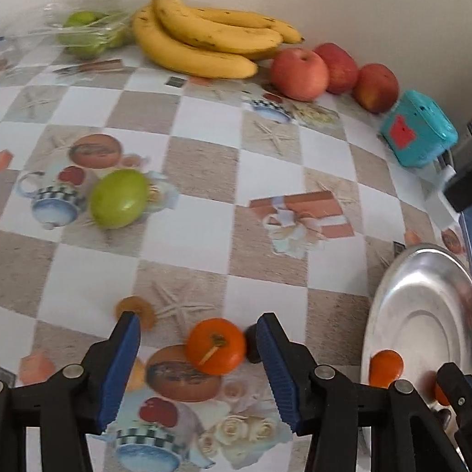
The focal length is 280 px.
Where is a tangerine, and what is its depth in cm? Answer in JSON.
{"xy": [216, 345], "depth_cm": 15.5}
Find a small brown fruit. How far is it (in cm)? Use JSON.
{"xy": [135, 303], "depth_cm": 16.9}
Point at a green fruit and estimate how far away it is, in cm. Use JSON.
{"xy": [120, 198], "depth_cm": 18.5}
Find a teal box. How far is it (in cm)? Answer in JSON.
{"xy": [416, 134], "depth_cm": 24.7}
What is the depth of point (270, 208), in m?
0.232
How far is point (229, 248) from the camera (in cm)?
21.4
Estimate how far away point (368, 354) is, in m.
0.159
